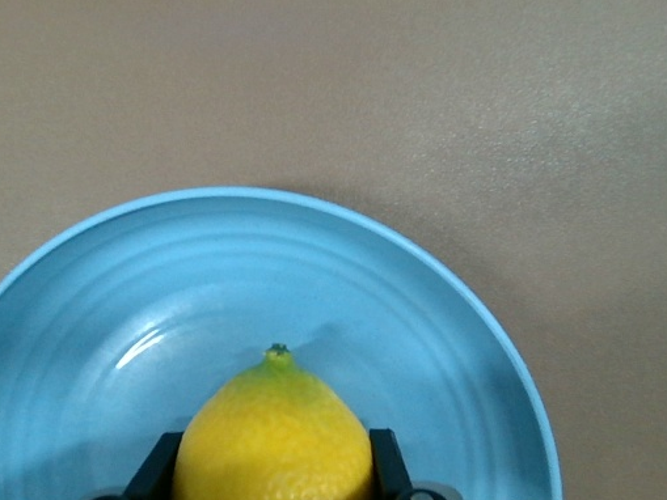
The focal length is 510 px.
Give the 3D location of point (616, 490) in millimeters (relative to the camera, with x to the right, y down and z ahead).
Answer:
(96, 82, 173)

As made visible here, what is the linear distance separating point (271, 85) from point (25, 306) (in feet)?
0.353

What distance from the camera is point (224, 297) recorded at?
16.5 cm

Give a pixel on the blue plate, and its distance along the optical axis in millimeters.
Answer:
(244, 291), 164 millimeters

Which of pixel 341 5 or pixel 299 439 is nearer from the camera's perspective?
pixel 299 439

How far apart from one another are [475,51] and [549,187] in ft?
0.169

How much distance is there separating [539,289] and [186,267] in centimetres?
11.7

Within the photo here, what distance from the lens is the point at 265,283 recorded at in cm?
16.3

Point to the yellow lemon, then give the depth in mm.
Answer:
(271, 467), 119 mm

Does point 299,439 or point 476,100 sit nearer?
point 299,439

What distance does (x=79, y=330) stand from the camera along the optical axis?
163 millimetres

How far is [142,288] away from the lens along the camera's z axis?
16.2 centimetres

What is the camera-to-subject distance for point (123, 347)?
0.546ft

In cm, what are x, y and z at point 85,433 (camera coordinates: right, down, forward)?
(-8.5, 6.3, 16.7)

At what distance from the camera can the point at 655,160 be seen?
171 millimetres

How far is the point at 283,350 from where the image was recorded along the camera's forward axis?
0.508 feet

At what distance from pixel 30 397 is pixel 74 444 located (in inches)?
0.86

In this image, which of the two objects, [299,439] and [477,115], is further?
[477,115]

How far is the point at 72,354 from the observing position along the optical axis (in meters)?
0.164
